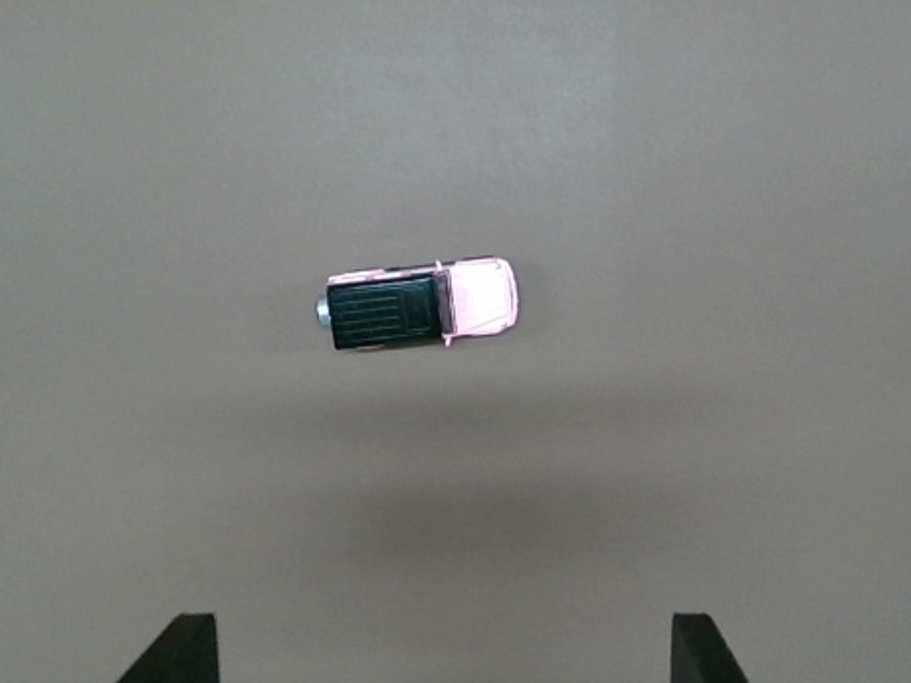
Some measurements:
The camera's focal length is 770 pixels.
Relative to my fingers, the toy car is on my left.
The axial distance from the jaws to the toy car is 33.9 cm.
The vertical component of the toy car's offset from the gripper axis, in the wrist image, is 5.4 cm up.
